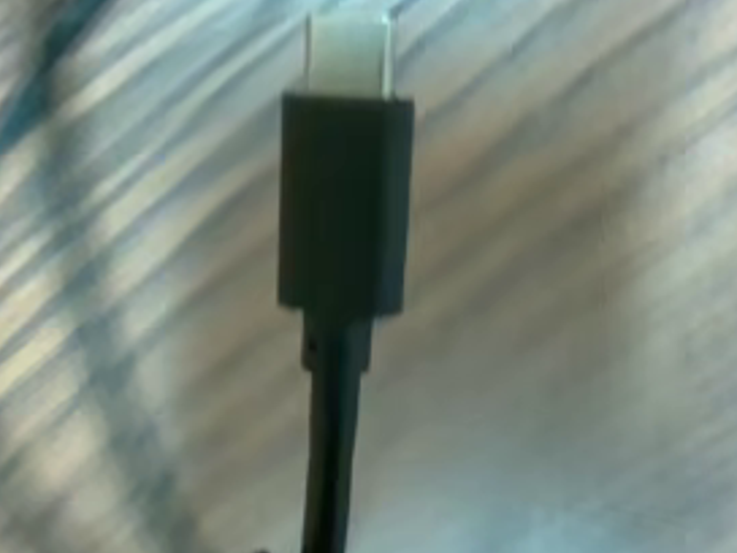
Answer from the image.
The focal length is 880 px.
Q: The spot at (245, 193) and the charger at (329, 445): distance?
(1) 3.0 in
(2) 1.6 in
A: (1) 3.0 in
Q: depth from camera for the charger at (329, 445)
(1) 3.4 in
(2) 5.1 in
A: (1) 3.4 in
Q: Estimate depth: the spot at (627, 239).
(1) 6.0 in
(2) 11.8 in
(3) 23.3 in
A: (1) 6.0 in
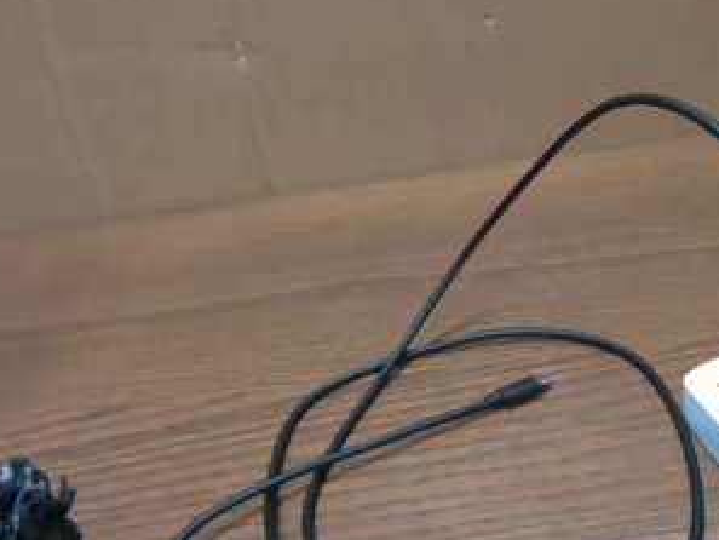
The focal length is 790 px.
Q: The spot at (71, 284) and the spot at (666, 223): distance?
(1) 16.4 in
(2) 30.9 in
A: (1) 16.4 in
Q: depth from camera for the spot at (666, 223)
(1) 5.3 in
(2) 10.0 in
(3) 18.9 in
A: (3) 18.9 in
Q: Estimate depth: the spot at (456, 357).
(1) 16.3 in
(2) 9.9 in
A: (1) 16.3 in
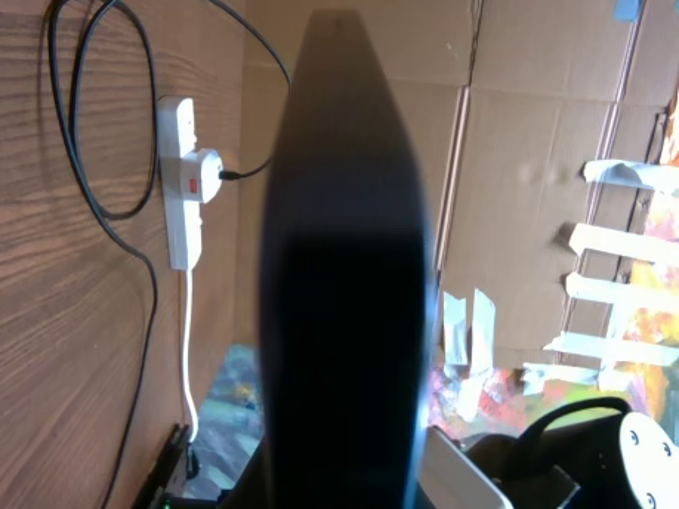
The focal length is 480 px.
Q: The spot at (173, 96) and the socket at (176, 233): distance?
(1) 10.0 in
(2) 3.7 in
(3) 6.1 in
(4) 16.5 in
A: (3) 6.1 in
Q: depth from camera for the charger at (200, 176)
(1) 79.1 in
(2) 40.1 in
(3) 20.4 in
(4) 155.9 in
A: (3) 20.4 in
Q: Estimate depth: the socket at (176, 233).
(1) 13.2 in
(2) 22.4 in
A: (2) 22.4 in
